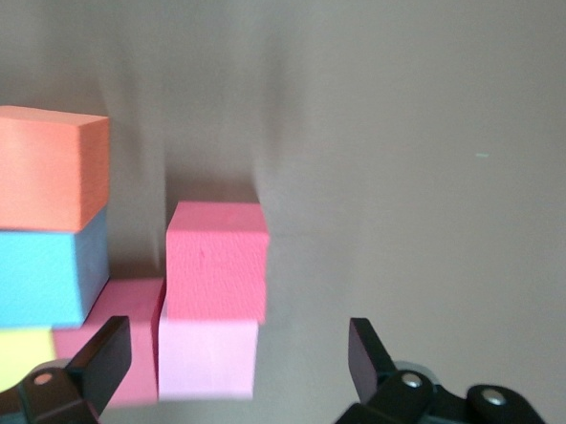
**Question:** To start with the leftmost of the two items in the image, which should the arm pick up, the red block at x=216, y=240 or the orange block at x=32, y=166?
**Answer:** The orange block.

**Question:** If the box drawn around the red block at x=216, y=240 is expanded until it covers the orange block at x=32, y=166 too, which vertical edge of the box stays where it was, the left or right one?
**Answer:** Right.

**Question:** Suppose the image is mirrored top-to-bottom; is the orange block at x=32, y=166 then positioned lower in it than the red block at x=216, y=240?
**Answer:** Yes.

